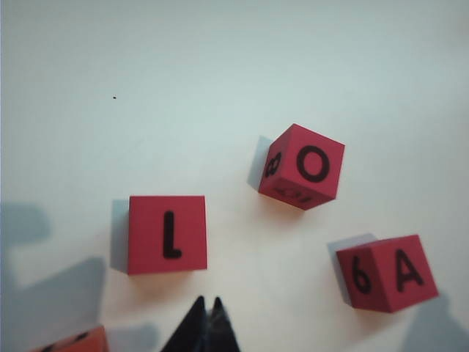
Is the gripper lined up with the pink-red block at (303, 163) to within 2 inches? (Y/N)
N.

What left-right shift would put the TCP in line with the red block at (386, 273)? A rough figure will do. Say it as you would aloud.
Five inches to the right.

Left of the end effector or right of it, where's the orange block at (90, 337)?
Left.

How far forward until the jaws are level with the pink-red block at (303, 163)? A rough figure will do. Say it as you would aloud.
Seven inches.

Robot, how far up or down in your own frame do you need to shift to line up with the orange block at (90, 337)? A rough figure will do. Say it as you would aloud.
Four inches down.

